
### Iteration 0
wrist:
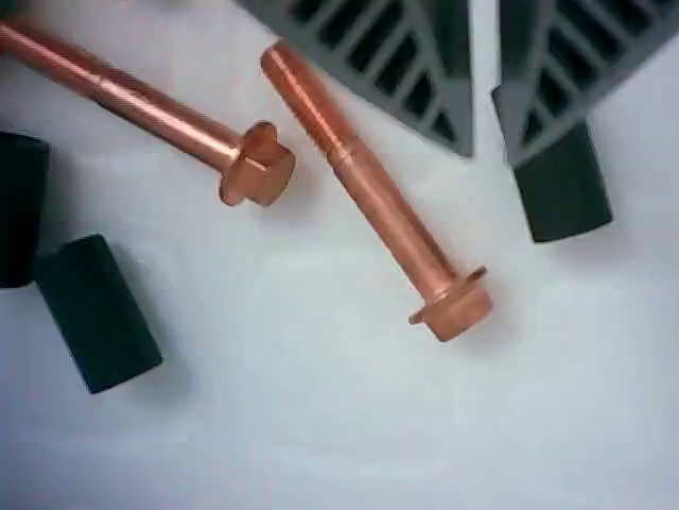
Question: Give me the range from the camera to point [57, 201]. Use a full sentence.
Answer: The z-distance from the camera to point [57, 201] is 21.5 centimetres.

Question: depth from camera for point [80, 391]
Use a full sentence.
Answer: From the viewpoint of this photo, point [80, 391] is 21.1 centimetres away.

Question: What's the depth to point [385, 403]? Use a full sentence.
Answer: The distance between the lens and point [385, 403] is 23.0 centimetres.


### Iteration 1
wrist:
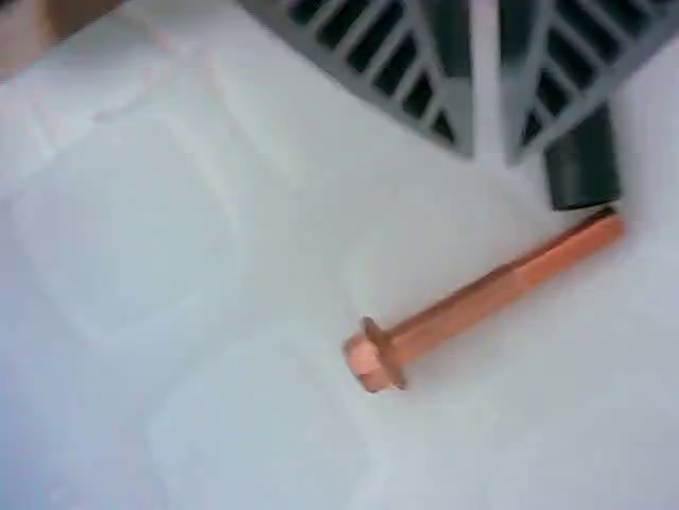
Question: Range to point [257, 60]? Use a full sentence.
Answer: From the lens, point [257, 60] is about 24.1 centimetres away.

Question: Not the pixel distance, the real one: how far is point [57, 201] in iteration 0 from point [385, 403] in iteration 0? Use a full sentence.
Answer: Measured point to point, point [57, 201] in iteration 0 and point [385, 403] in iteration 0 are 17.5 centimetres apart.

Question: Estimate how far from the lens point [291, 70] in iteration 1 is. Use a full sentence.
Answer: Along the camera's viewing axis, point [291, 70] in iteration 1 is 24.3 centimetres out.

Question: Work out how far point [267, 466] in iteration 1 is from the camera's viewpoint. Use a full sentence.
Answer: As far as I can tell, point [267, 466] in iteration 1 is 26.1 centimetres from the camera.

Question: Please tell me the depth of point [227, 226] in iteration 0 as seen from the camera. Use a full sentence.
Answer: The estimated depth of point [227, 226] in iteration 0 from the camera is 22.6 centimetres.

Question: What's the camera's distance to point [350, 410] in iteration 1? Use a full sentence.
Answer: The camera's distance to point [350, 410] in iteration 1 comes out to 26.3 centimetres.

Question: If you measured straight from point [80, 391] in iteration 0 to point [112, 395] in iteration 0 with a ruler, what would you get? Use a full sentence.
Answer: A straight line from point [80, 391] in iteration 0 to point [112, 395] in iteration 0 would be 1.4 centimetres long.

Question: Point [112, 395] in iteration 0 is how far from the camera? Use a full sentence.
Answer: Point [112, 395] in iteration 0 sits 21.2 centimetres from the camera.

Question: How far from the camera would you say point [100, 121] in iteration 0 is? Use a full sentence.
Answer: From where the picture was taken, point [100, 121] in iteration 0 is about 22.0 centimetres away.

